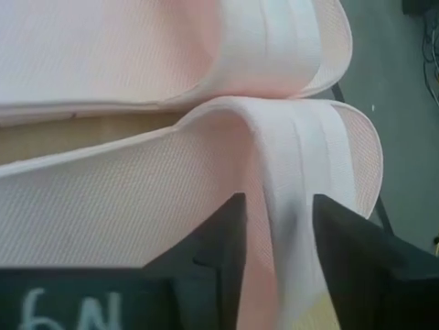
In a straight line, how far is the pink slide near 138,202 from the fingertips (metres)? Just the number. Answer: 0.053
